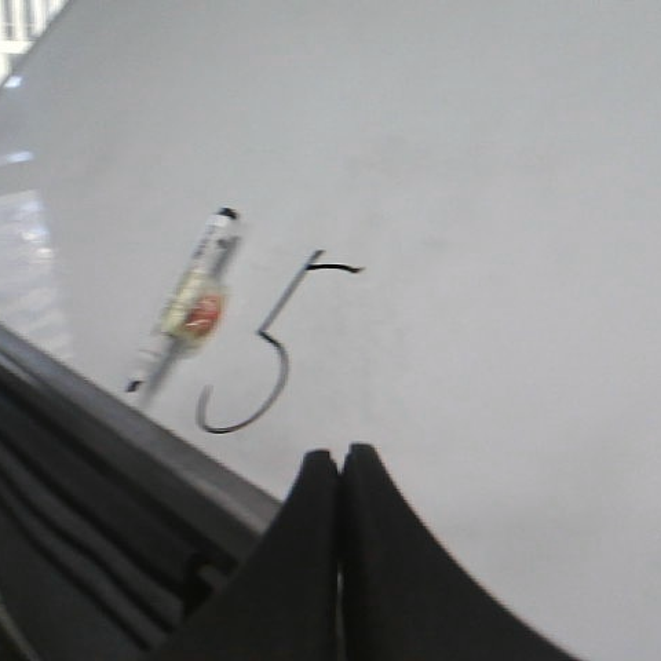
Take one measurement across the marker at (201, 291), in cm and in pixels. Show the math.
Actual span ≈ 12.1 cm
Endpoints: (156, 380), (238, 221)
Span in pixels = sqrt((238 - 156)^2 + (380 - 221)^2) = 179 px
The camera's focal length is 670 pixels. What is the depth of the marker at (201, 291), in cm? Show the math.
Distance = focal length * actual span / span in pixels = 670 * 12.1 / 179 = 45.3 cm
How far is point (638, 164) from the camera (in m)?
0.333
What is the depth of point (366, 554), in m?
0.081
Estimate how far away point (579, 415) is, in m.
0.290
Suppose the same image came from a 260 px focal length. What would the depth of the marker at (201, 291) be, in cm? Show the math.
Distance = focal length * actual span / span in pixels = 260 * 12.1 / 179 = 17.6 cm
